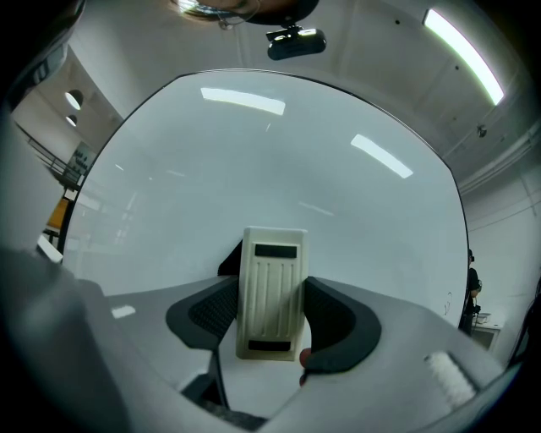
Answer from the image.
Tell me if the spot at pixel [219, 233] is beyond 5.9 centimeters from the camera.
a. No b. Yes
b
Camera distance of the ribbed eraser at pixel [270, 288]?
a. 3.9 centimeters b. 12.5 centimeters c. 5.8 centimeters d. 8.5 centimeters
d
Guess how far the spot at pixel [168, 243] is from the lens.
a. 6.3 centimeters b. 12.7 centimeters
b
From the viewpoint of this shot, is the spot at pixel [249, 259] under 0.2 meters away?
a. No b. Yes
b
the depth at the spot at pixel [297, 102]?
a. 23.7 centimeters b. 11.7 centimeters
a
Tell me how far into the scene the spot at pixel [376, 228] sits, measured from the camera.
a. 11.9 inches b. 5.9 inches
b
